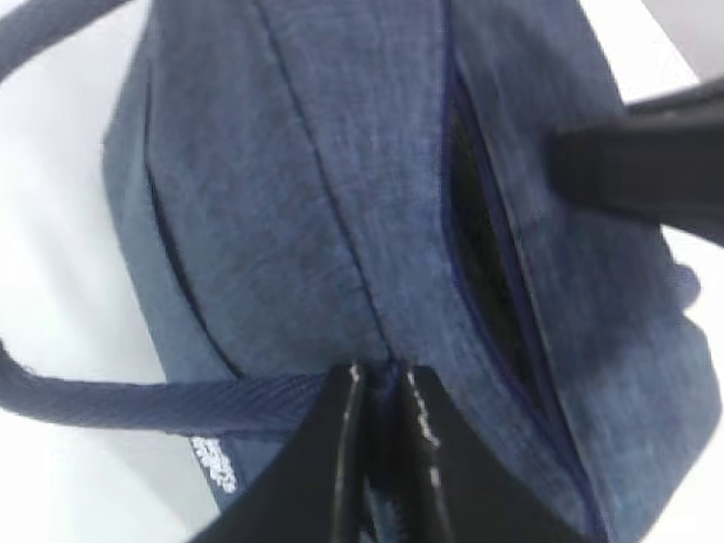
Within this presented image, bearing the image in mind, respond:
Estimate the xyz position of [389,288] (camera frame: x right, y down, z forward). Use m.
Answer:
(0.005, 0.003, 0.114)

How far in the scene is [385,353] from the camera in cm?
11.4

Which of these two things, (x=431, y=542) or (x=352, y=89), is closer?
(x=431, y=542)

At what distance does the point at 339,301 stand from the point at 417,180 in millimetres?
27

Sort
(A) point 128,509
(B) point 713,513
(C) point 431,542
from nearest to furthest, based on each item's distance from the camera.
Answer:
(C) point 431,542 < (A) point 128,509 < (B) point 713,513

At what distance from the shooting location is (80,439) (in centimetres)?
24.3

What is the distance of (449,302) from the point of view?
0.118 m

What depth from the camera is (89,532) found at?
0.766 feet

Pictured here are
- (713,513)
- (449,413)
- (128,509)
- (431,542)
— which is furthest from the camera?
(713,513)

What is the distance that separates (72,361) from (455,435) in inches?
7.73

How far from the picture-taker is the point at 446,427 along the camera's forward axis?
0.093 metres

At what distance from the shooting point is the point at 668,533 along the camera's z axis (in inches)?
14.24

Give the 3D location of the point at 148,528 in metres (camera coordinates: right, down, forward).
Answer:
(-0.080, 0.096, 0.242)

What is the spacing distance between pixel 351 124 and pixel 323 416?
5.4cm

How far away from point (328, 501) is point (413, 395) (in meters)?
0.030

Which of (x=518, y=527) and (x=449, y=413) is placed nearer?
(x=518, y=527)

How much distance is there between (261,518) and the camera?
0.073 m

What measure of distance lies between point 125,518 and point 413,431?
0.618 feet

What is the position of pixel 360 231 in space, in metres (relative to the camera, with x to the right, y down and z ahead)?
(0.000, -0.007, 0.114)

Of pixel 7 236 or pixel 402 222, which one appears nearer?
pixel 402 222

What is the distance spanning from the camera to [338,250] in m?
0.116

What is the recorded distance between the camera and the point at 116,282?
259mm

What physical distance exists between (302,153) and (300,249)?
1.9 centimetres
